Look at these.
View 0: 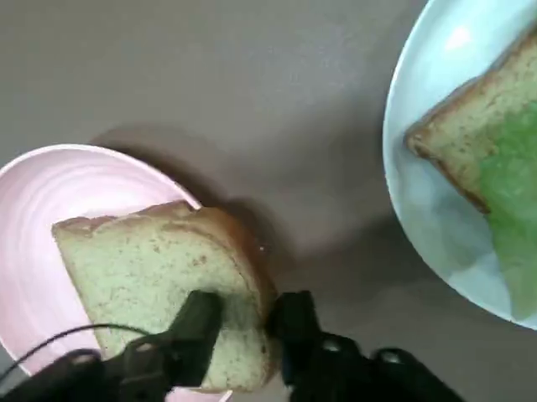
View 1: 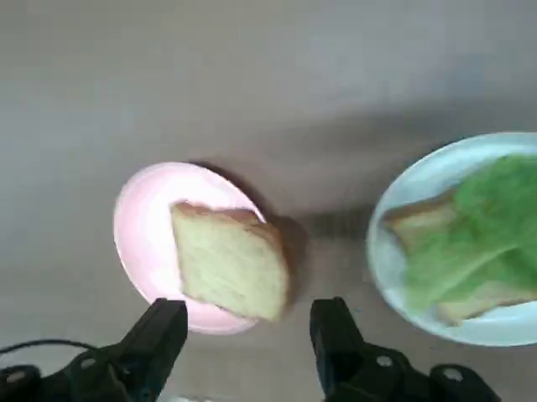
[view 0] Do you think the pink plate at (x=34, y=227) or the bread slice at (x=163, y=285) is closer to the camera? Comparing the pink plate at (x=34, y=227) with the bread slice at (x=163, y=285), the nearer to the camera is the bread slice.
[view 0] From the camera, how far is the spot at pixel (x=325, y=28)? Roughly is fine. The spot at pixel (x=325, y=28) sits 155 millimeters from the camera.
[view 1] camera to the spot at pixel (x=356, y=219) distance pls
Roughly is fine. The camera sees the spot at pixel (x=356, y=219) at a depth of 306 millimeters.
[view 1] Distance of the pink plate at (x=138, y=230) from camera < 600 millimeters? Yes.
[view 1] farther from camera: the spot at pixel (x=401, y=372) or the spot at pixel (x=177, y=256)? Between the spot at pixel (x=177, y=256) and the spot at pixel (x=401, y=372), the one that lies farther from the camera is the spot at pixel (x=177, y=256).
